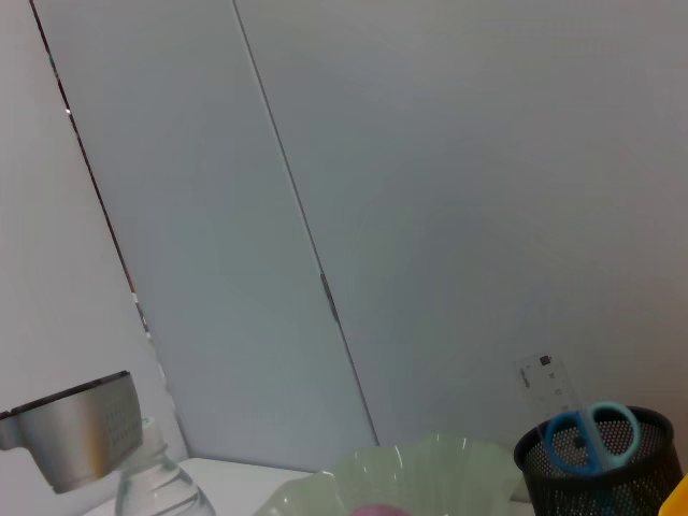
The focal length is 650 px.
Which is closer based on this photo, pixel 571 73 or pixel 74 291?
pixel 571 73

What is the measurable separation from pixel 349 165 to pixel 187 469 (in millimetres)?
534

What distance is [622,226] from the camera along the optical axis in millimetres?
401

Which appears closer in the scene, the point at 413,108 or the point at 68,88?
the point at 413,108

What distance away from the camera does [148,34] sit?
699mm

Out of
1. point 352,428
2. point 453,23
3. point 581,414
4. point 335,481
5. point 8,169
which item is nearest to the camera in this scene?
point 581,414

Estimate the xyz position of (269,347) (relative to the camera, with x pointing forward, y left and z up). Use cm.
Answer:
(71.3, 9.0, -9.7)

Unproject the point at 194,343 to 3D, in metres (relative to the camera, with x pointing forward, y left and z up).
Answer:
(0.831, 0.200, -0.107)

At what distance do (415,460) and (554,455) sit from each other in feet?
0.668

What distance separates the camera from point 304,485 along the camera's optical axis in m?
0.557

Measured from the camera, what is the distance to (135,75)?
74.2 centimetres

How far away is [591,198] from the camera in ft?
1.341

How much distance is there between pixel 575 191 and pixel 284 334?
0.365 metres

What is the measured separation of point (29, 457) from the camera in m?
0.799

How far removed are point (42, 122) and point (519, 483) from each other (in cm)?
73.2

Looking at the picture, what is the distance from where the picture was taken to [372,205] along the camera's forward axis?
53.9cm

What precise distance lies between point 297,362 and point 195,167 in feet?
0.785

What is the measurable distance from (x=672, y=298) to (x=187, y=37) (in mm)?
503

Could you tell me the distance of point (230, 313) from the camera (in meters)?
0.748

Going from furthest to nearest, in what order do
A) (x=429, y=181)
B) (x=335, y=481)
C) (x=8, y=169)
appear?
(x=8, y=169), (x=335, y=481), (x=429, y=181)

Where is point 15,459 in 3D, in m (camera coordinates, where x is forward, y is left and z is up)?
(0.788, 0.403, -0.240)

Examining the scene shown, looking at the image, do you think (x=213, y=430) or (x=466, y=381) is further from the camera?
(x=213, y=430)

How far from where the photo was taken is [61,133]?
875mm
